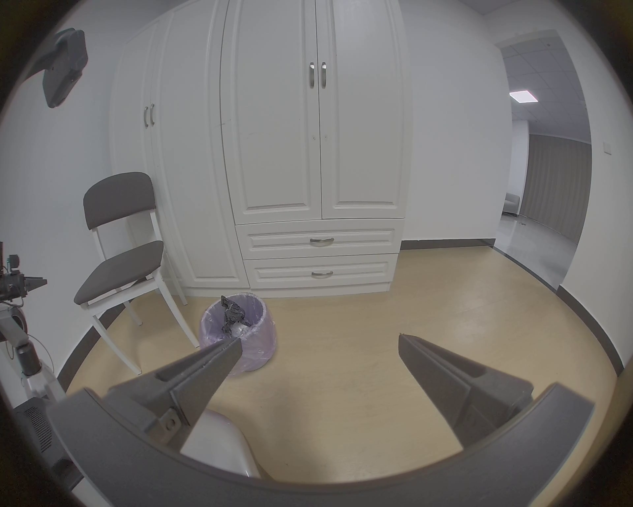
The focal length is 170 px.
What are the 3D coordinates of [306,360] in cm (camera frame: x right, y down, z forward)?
(-4.2, 42.1, 61.3)

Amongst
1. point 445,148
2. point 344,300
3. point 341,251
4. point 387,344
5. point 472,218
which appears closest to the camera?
point 387,344

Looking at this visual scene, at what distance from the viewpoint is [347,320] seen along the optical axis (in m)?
0.798

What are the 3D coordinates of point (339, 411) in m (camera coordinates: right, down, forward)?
(0.073, 0.511, 0.434)

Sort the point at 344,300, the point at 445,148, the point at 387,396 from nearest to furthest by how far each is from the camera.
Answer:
the point at 387,396
the point at 344,300
the point at 445,148

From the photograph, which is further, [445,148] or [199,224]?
[445,148]

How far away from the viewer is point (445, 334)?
648 millimetres

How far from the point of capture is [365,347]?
0.656m

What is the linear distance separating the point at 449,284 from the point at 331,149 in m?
1.112

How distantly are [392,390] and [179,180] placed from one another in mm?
1228

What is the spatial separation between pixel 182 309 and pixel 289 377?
2.499 feet

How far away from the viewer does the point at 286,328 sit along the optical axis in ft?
2.487

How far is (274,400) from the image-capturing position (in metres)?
0.466

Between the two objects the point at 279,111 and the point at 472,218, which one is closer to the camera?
the point at 279,111

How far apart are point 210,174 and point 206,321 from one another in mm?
593

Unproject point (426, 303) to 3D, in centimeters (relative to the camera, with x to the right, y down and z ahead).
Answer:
(62.5, 28.0, 85.4)

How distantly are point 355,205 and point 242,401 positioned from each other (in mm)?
884

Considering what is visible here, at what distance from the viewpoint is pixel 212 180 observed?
639 mm

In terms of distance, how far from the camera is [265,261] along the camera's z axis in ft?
2.731

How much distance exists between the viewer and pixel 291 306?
888 millimetres

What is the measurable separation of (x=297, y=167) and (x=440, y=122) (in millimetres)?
1271

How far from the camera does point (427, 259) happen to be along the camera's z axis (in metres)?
1.280

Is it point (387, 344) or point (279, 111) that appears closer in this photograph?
point (279, 111)
